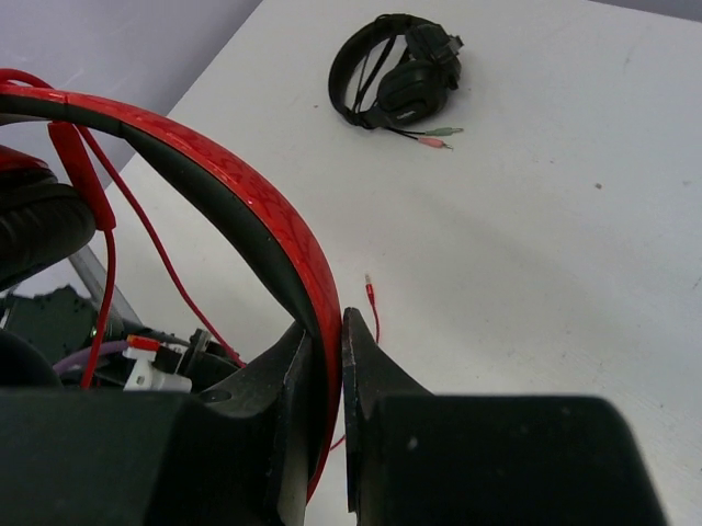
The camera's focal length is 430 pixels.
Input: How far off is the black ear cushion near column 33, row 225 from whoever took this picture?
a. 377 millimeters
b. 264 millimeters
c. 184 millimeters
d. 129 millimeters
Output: d. 129 millimeters
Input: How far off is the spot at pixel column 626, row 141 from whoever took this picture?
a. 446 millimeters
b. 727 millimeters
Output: a. 446 millimeters
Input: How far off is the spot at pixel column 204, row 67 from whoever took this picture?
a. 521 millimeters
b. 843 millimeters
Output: b. 843 millimeters
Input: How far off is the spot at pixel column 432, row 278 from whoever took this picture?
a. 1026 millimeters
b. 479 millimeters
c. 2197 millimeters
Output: b. 479 millimeters
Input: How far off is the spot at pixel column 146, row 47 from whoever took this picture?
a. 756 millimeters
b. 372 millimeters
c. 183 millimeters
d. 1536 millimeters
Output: a. 756 millimeters
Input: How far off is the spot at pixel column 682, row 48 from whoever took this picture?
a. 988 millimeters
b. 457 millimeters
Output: b. 457 millimeters
